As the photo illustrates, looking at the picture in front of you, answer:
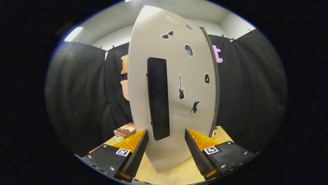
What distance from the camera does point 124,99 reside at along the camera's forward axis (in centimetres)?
86.4

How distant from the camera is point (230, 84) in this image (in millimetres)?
691

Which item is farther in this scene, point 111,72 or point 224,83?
point 111,72

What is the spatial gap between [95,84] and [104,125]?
1.932 ft

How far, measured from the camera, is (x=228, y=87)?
2.293 feet

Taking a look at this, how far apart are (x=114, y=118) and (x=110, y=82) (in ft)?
1.71

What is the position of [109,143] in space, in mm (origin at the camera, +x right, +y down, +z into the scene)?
(-469, 449, 454)

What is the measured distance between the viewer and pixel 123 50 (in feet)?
2.85

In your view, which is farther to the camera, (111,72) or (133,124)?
(111,72)

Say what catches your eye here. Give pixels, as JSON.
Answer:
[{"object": "beige shoe cabinet door", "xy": [174, 102]}, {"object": "light strip", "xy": [73, 34]}, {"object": "long black handle", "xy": [158, 98]}, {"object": "wooden table", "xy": [176, 174]}]

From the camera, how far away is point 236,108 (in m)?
0.69

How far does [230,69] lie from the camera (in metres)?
0.67

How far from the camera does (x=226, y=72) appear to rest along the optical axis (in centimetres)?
68.7

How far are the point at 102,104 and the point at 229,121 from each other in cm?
153.2

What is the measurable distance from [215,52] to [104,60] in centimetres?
146.8

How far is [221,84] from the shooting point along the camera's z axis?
0.71 m

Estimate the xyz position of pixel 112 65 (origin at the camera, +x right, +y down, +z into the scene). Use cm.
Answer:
(-70.4, -45.4, 87.4)

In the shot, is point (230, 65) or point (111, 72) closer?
point (230, 65)
